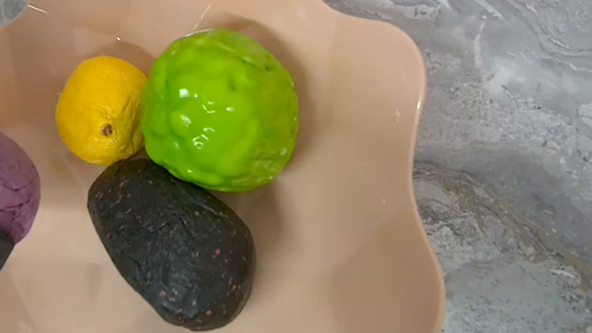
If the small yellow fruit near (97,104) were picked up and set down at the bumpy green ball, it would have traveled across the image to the right.
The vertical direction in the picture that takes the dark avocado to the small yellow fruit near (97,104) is up.
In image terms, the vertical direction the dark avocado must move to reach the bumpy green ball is up.
